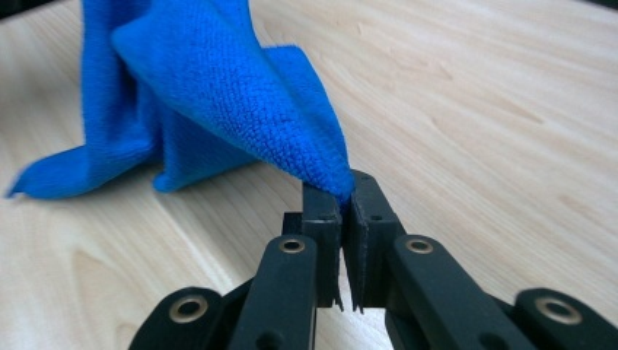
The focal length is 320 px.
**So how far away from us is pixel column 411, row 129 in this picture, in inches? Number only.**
8.9

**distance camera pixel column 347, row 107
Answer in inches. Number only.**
9.5

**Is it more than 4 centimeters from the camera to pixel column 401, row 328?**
Yes.

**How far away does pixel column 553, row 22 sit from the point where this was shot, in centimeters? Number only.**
29.6

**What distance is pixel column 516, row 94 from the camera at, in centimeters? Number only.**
24.1

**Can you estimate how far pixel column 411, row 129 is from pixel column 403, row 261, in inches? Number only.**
7.0

